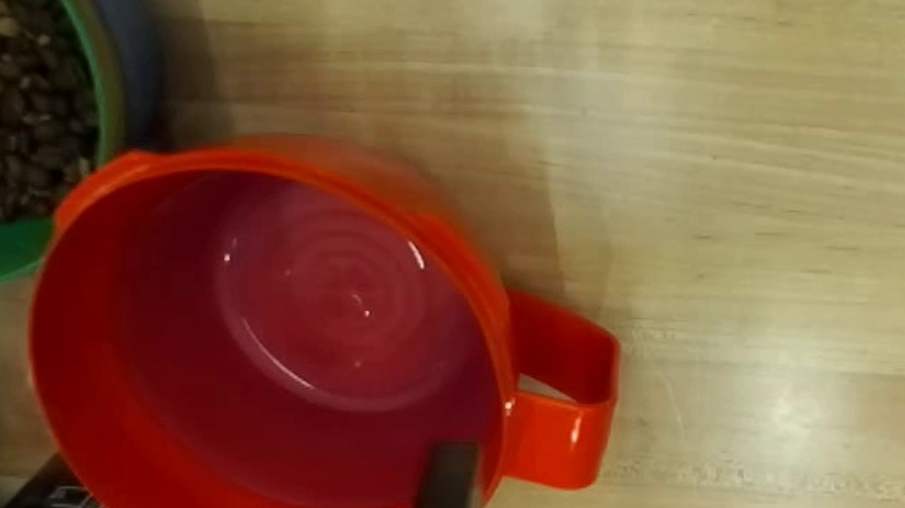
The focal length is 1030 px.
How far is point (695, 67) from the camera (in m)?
0.308
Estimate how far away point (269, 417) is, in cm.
35.6
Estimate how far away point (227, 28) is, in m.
0.315
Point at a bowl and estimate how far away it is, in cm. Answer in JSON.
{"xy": [114, 441], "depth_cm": 30.9}
